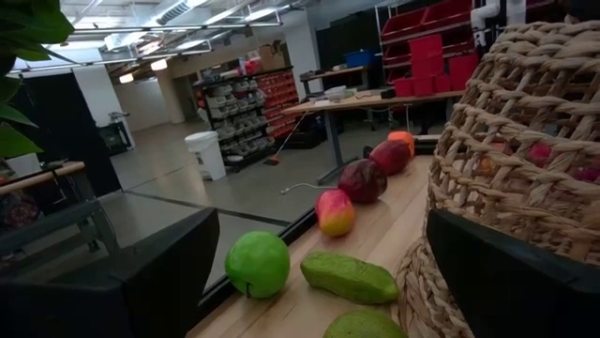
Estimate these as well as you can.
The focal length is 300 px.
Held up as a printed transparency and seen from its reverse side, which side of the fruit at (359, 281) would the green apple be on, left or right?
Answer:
right
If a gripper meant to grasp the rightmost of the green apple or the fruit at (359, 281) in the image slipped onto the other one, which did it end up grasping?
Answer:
the green apple
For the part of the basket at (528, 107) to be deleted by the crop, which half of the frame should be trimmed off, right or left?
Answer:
right
